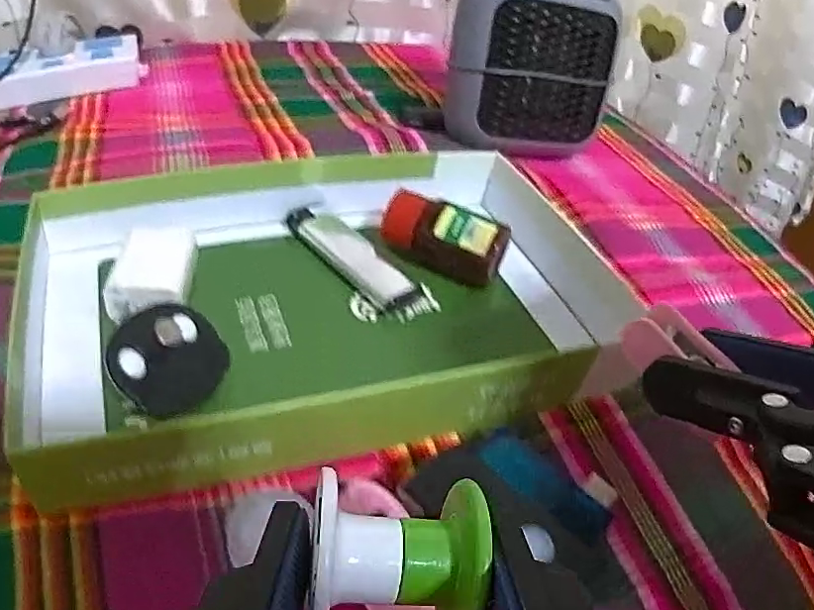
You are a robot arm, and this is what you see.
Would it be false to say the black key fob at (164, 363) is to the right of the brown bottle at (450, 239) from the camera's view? yes
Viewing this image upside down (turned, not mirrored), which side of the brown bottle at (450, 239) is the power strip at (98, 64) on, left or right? right
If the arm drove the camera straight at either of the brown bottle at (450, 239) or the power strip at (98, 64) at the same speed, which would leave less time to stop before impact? the brown bottle
